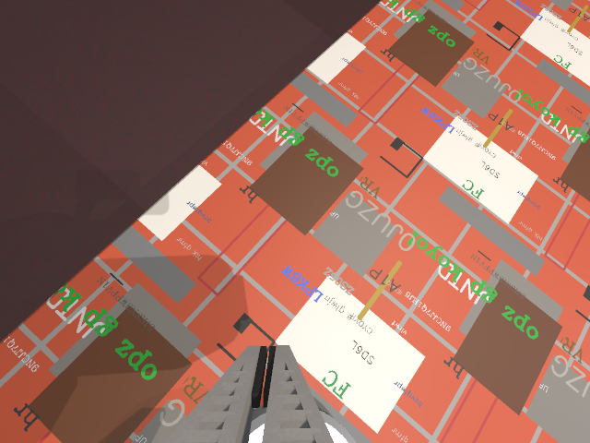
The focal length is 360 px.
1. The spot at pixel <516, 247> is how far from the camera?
11.6 inches
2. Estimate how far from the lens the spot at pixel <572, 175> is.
12.9 inches
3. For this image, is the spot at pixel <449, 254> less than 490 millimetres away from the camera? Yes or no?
Yes
